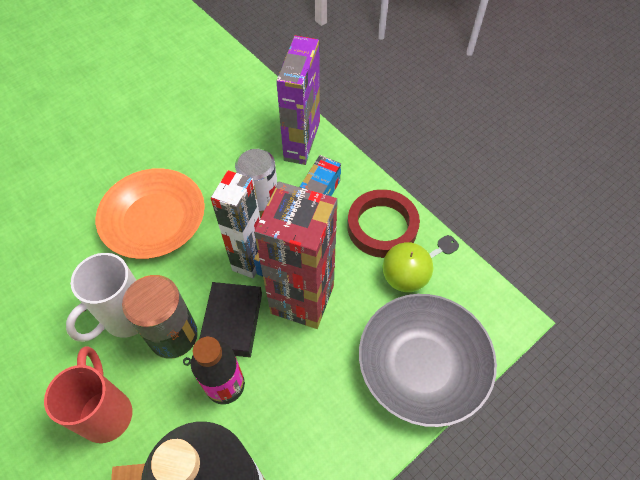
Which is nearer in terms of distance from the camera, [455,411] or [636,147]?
[455,411]

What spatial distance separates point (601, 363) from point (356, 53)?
4.948 feet

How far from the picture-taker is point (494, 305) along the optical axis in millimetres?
775

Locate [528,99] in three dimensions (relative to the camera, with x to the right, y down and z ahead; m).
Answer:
(0.828, -0.558, 2.210)

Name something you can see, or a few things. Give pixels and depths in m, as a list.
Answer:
- bowl (427, 360): 0.731 m

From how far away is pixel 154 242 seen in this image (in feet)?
2.70

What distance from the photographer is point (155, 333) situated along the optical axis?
25.79 inches

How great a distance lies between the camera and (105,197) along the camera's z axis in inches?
33.18

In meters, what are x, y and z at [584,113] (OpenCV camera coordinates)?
(1.032, -0.494, 2.171)

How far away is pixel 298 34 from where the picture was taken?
2.41 meters

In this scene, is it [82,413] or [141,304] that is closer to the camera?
[141,304]

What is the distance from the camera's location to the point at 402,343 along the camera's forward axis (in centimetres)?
74.3

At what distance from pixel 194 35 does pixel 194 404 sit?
69.8 centimetres

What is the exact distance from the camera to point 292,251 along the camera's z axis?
58.8 cm

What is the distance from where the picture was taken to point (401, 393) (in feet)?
2.32

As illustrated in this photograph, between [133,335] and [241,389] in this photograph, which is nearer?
[241,389]

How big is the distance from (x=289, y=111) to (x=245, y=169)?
0.13 meters

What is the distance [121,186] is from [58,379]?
33.3 cm
